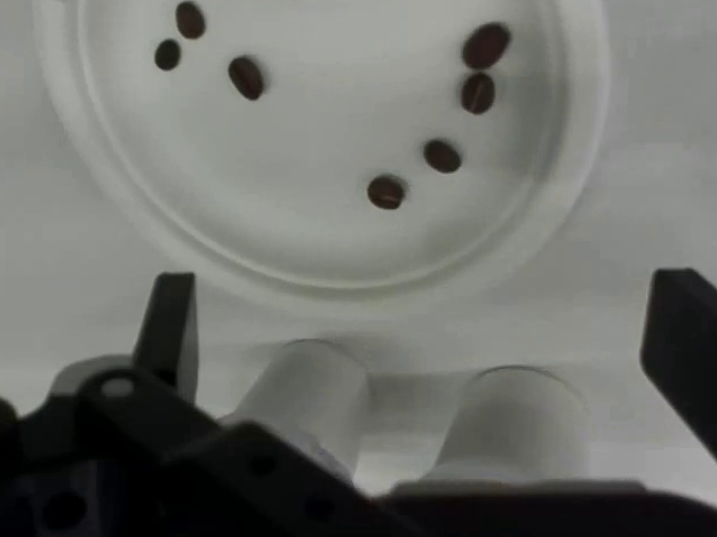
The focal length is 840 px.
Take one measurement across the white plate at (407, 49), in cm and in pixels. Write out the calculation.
Real size ≈ 14.7 cm
Edge pixels: (42, 49), (606, 49)
Size in pixels = 606 - 42 = 564 px
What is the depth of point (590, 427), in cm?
24.4
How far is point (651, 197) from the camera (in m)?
0.21
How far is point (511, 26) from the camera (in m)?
0.20
